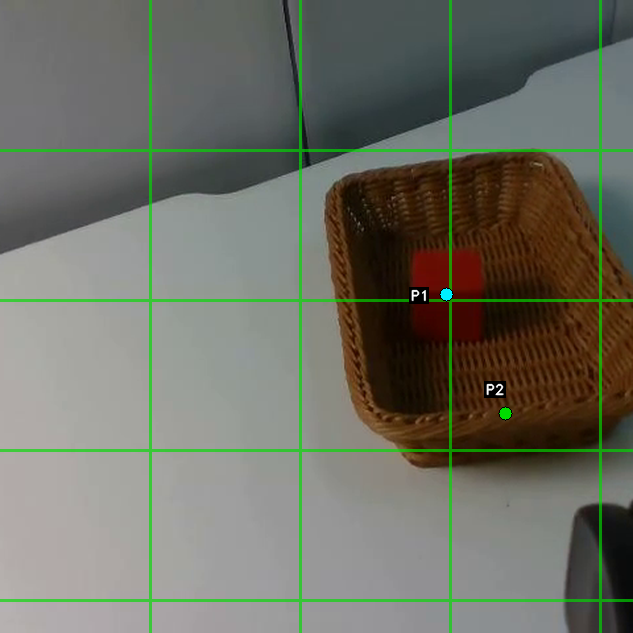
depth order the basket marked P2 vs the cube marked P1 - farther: The cube.
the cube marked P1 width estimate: 52 mm.
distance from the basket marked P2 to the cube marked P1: 124 mm.
